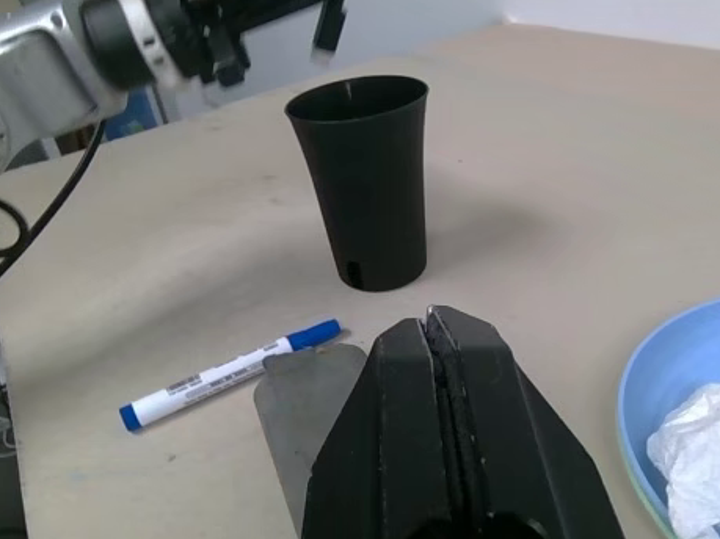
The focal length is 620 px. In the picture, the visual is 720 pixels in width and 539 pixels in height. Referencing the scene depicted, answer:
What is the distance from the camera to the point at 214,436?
31.4 centimetres

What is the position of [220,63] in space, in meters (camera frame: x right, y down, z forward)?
(-0.068, -0.101, 0.308)

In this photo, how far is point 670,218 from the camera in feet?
1.355

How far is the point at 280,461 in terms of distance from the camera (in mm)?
263

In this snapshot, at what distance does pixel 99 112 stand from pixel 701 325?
319 millimetres

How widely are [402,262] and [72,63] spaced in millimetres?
211

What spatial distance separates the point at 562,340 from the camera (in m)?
0.327

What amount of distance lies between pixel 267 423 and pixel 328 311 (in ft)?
0.387

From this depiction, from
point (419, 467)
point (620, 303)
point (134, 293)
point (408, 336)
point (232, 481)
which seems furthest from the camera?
point (134, 293)

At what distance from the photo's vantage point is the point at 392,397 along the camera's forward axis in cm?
6.9

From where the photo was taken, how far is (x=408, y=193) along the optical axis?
37.5 centimetres

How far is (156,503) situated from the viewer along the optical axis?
282 mm

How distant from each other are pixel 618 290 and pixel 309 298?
0.190 metres

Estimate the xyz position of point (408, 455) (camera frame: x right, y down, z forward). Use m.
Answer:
(0.005, 0.019, 0.062)

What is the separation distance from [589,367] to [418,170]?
15.3cm

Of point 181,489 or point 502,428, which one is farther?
point 181,489

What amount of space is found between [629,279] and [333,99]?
0.215 metres

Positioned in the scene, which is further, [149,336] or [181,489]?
[149,336]

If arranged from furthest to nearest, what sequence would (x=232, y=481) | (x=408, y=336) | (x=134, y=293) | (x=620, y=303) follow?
(x=134, y=293) > (x=620, y=303) > (x=232, y=481) > (x=408, y=336)

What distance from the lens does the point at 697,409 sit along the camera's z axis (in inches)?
8.99

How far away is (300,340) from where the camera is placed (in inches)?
14.04

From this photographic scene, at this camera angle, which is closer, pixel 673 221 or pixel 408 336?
pixel 408 336

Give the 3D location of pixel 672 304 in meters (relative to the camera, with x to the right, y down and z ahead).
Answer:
(0.172, 0.019, 0.334)
